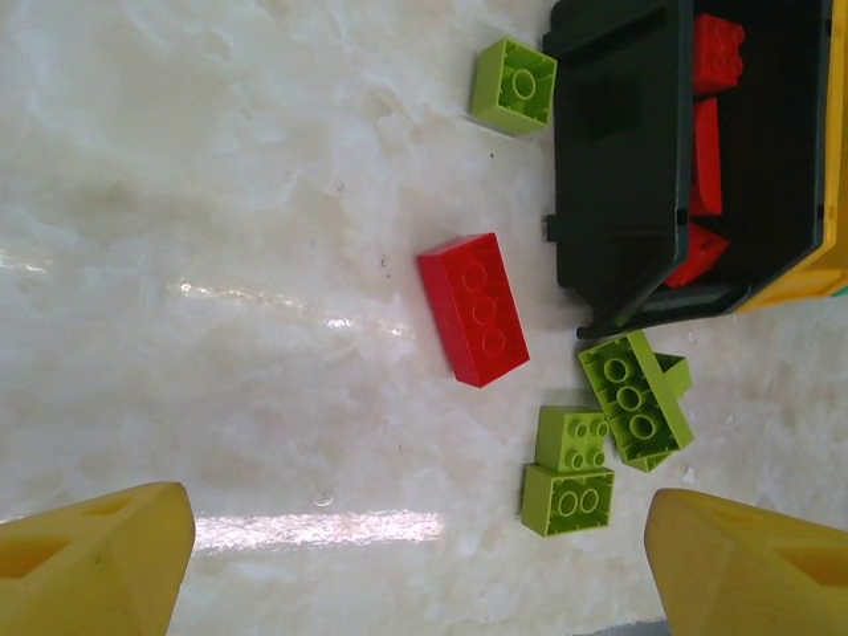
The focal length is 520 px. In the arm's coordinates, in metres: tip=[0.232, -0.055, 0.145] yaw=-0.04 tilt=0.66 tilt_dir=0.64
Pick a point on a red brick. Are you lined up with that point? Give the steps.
Red brick: at (473, 309)
Where the gripper would land if lowered straight down: (247, 390)
Offset right in the image ~ 0.094 m
Offset up in the image ~ 0.032 m
Image right, in the arm's axes = (cos(yaw), sin(yaw)) = (cos(-0.04), sin(-0.04)) = (0.999, -0.040)
Image up, in the arm's axes = (-sin(yaw), cos(yaw)) = (0.040, 0.999)
Move = offset right * image right + offset up * image up = 0.094 * (0.999, -0.040) + 0.032 * (0.040, 0.999) = (0.095, 0.028) m
New position = tip + move = (0.232, -0.055) + (0.095, 0.028) = (0.327, -0.027) m
Length of the move = sqrt(0.095**2 + 0.028**2) = 0.099 m
Lined up (within 0.02 m)? 0.099 >= 0.02, so no
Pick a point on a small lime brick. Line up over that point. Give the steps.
Small lime brick: at (516, 86)
Where the gripper would land if lowered straight down: (247, 390)
Offset right in the image ~ 0.121 m
Offset up in the image ~ 0.136 m
Image right, in the arm's axes = (cos(yaw), sin(yaw)) = (cos(-0.04), sin(-0.04)) = (0.999, -0.040)
Image up, in the arm's axes = (-sin(yaw), cos(yaw)) = (0.040, 0.999)
Move = offset right * image right + offset up * image up = 0.121 * (0.999, -0.040) + 0.136 * (0.040, 0.999) = (0.126, 0.131) m
New position = tip + move = (0.232, -0.055) + (0.126, 0.131) = (0.358, 0.076) m
Length of the move = sqrt(0.126**2 + 0.131**2) = 0.182 m
Lined up to begin with (within 0.02 m)? 0.182 >= 0.02, so no
